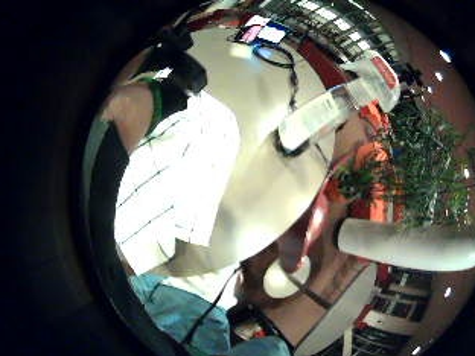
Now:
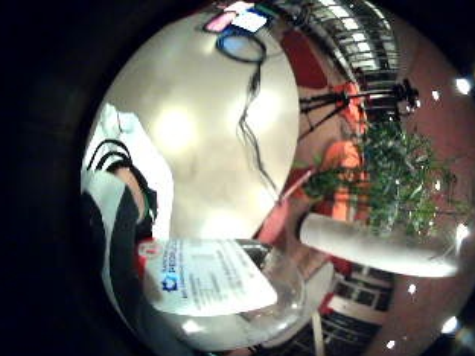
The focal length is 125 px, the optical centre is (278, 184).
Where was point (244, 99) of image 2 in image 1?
[289, 93]
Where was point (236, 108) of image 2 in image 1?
[285, 96]
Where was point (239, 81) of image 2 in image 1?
[281, 80]
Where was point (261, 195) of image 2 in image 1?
[316, 166]
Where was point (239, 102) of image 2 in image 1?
[287, 93]
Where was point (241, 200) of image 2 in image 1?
[300, 168]
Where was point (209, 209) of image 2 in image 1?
[272, 172]
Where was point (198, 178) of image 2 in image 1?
[262, 144]
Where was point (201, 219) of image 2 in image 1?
[264, 182]
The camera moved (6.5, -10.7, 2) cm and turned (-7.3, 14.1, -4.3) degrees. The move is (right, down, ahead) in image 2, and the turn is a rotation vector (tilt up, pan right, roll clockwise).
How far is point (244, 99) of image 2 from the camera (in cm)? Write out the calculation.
Match in image 1: (289, 93)
Lens distortion: too large to triangulate
Depth by eye: about 24.2 cm
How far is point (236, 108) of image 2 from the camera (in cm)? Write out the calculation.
Match in image 1: (285, 96)
Lens distortion: too large to triangulate
Depth by eye: about 23.4 cm
